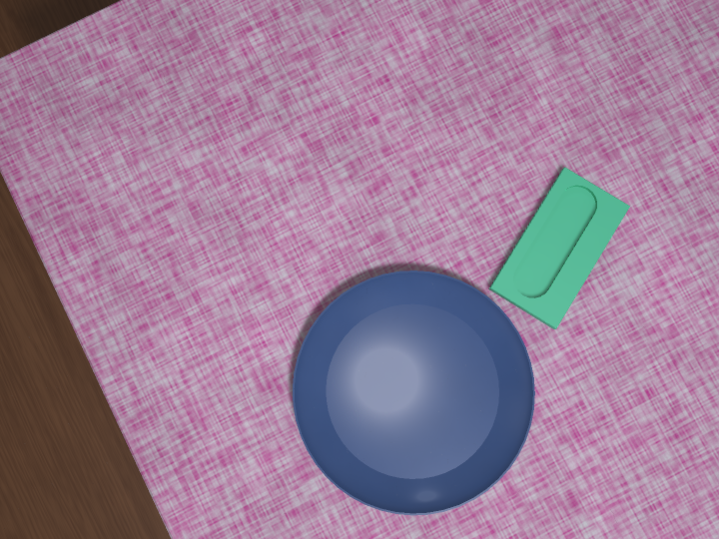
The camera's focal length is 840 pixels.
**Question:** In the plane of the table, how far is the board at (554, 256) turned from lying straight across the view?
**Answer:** approximately 58 deg

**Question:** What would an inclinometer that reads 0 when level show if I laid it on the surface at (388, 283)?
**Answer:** approximately 34 deg

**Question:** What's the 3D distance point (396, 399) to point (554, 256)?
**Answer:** approximately 0.16 m

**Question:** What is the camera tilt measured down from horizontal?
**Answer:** approximately 83 deg

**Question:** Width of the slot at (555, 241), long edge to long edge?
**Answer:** approximately 0.03 m

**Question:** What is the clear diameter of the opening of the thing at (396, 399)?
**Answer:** approximately 0.17 m

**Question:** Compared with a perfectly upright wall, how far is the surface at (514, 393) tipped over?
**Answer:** approximately 61 deg

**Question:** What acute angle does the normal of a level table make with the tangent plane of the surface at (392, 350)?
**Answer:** approximately 90 deg

